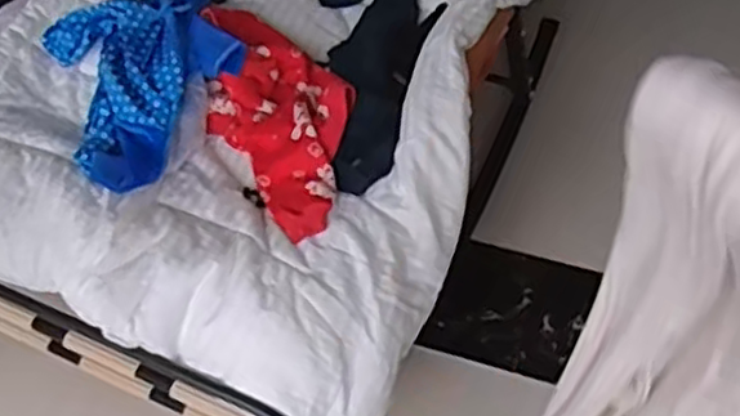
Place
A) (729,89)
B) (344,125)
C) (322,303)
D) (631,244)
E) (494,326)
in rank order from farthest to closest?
1. (494,326)
2. (344,125)
3. (322,303)
4. (631,244)
5. (729,89)

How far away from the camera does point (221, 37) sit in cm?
145.0

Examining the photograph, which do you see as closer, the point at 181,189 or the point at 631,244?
the point at 631,244

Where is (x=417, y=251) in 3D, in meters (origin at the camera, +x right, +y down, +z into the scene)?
(0.070, 0.064, 1.284)

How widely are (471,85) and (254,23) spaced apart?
391mm

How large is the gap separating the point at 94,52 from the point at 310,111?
432 millimetres

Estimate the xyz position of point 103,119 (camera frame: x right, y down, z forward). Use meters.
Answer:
(-0.428, -0.144, 1.397)

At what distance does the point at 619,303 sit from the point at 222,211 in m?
0.884

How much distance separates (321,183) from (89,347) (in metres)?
0.444

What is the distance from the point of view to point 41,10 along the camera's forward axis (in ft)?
5.230

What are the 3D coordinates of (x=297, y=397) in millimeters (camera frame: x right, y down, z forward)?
(-98, 254, 1198)

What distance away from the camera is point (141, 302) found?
1.236 metres

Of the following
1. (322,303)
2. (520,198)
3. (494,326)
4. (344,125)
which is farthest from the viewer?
(520,198)

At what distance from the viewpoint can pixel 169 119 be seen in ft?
4.574

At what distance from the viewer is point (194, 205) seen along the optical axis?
1.320 m

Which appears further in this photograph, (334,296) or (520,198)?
(520,198)

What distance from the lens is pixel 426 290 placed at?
4.184 ft

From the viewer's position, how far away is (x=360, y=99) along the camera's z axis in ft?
4.493

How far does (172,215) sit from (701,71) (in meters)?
1.038

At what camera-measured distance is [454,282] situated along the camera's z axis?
1.630 m

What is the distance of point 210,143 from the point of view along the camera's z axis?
56.02 inches

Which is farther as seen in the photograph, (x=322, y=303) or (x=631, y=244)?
(x=322, y=303)

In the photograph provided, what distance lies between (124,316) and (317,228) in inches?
11.62
